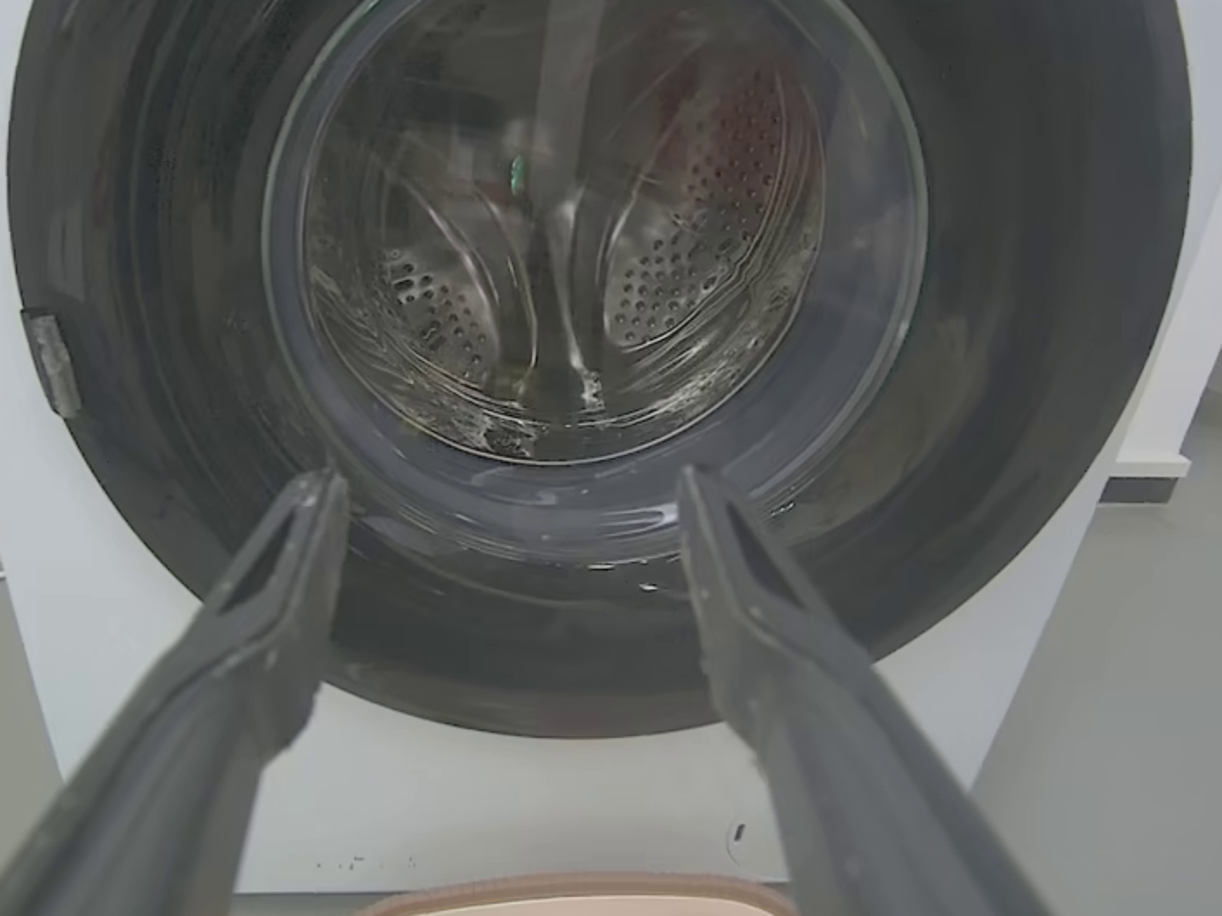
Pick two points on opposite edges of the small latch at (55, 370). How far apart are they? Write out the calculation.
Real size ~ 4.7 cm
Edge pixels: (36, 315), (73, 419)
Apparent size = sqrt((73 - 36)**2 + (419 - 315)**2) = 110 px
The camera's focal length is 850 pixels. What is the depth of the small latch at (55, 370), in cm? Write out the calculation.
Depth = focal length * real size / apparent size = 850 * 4.7 / 110 = 36.3 cm
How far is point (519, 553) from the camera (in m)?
0.46
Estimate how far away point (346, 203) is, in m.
0.41
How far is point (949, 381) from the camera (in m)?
0.39
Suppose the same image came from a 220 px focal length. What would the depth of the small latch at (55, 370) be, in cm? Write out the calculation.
Depth = focal length * real size / apparent size = 220 * 4.7 / 110 = 9.4 cm
